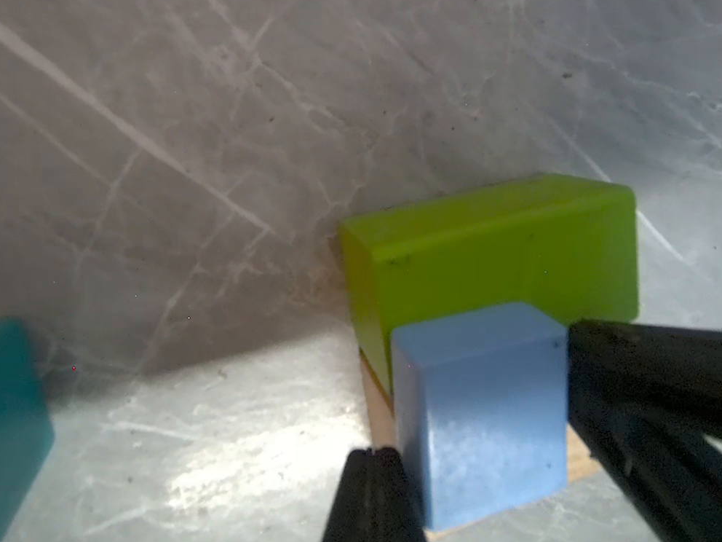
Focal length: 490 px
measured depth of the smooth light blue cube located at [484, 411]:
88 mm
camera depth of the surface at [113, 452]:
120 mm
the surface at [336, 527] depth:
79 mm
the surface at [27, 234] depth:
103 mm
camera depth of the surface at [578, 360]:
91 mm
